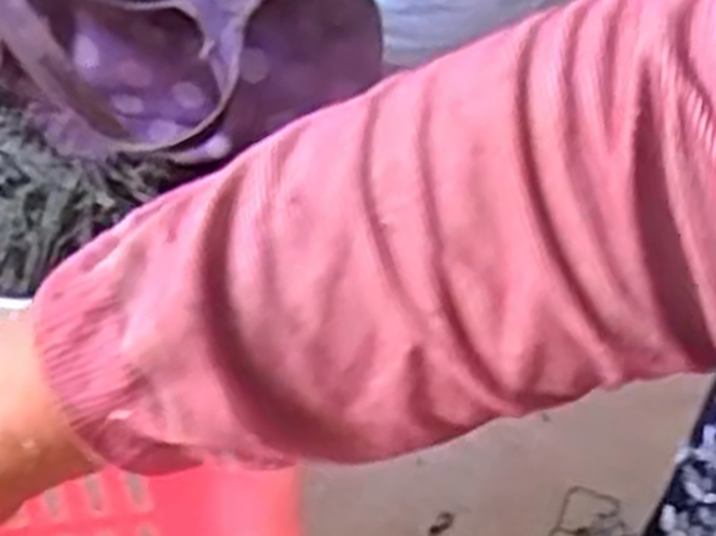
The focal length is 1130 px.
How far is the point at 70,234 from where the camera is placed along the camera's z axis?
2.578 feet

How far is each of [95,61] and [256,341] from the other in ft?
1.746

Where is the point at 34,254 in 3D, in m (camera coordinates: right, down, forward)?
(-0.213, -0.009, 0.770)

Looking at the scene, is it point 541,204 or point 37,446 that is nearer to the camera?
point 541,204

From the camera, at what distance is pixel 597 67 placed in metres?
0.253

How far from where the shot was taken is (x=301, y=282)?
273 millimetres

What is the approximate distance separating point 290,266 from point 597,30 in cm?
9.2

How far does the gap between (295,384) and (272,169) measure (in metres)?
0.054

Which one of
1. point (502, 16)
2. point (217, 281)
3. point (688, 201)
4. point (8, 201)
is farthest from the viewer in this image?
point (502, 16)

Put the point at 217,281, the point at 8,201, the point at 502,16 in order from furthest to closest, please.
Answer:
the point at 502,16 → the point at 8,201 → the point at 217,281

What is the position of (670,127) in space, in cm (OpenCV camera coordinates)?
(6.8, -3.0, 24.0)

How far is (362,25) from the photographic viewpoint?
0.832 metres

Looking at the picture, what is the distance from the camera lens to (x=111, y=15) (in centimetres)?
75.3

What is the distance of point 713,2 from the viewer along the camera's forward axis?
0.239 m

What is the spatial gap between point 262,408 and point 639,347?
0.312 feet

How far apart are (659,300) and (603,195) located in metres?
0.032

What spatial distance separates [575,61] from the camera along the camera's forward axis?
257 mm

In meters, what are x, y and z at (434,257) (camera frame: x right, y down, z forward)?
(0.018, -0.002, 0.265)

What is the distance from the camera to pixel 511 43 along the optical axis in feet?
0.883

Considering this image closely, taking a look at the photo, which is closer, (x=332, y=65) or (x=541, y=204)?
(x=541, y=204)

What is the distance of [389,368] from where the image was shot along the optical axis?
0.281 m

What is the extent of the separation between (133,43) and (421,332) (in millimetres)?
547
